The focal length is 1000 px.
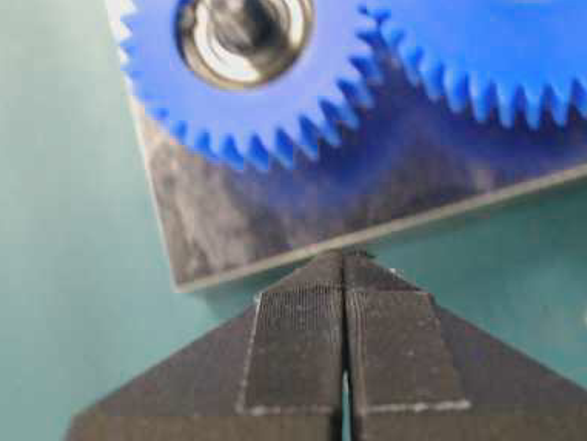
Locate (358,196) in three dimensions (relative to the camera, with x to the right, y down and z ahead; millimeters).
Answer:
(17, -6, 261)

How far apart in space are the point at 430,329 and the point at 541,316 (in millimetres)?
161

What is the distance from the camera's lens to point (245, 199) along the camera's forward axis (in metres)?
0.268

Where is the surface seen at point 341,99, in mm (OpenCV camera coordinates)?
(11, -27, 226)

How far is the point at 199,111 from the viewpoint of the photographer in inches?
9.15

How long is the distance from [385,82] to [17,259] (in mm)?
124

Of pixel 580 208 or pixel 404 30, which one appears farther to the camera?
pixel 580 208

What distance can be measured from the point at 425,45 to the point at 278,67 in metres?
0.035

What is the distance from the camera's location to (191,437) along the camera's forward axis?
87mm

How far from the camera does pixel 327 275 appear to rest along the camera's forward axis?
0.454ft

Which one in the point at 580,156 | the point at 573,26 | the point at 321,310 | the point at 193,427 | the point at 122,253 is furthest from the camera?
the point at 122,253

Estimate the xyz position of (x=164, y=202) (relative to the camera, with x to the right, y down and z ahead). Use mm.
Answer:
(-35, -5, 274)

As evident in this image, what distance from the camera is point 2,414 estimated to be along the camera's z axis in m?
0.296

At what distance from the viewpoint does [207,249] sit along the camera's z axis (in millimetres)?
268

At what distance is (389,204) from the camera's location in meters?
0.259

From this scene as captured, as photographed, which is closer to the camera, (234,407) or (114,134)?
(234,407)

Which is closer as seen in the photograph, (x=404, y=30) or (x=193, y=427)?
(x=193, y=427)

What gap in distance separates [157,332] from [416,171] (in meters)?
0.089

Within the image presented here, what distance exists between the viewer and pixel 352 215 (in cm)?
26.1

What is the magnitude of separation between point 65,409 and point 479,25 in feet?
0.530

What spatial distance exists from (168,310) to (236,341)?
0.595 ft

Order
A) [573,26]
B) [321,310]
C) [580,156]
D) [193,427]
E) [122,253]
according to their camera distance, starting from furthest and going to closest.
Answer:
[122,253], [580,156], [573,26], [321,310], [193,427]

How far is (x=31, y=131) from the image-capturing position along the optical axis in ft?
1.017
